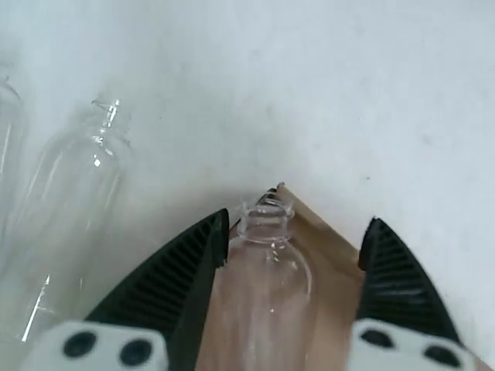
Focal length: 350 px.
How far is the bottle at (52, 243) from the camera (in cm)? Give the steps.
Actual size: about 13.0 cm
Opposite edges: (15, 341), (107, 103)
Apparent size = sqrt((107 - 15)^2 + (341 - 103)^2) = 255 px
Depth = focal length * actual size / apparent size = 350 * 13.0 / 255 = 17.8 cm
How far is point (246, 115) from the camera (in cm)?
19.0
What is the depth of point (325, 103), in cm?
19.1
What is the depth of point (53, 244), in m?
0.179
